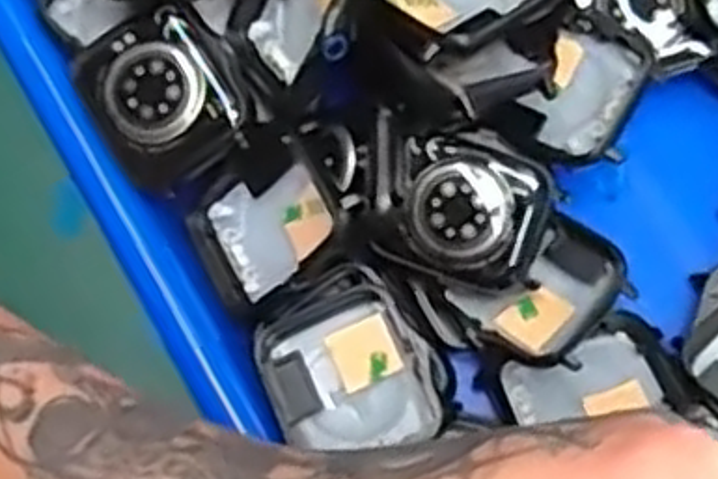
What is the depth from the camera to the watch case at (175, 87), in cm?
28.5
